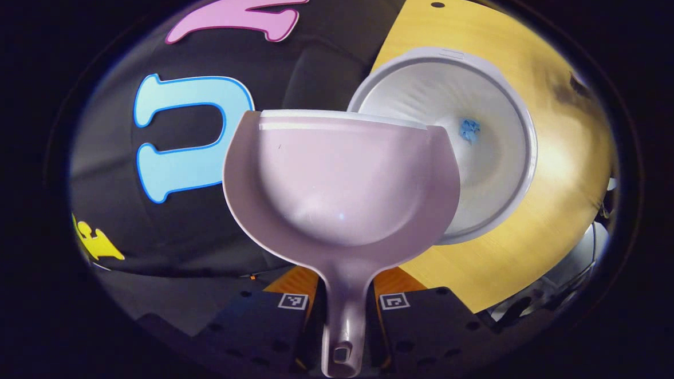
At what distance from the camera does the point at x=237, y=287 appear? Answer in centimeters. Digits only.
44.6
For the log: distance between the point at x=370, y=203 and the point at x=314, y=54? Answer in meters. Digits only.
0.380
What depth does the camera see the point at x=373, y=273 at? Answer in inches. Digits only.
3.9
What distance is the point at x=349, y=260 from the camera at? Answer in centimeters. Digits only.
11.3
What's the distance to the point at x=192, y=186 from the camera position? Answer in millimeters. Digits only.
338
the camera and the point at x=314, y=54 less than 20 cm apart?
No
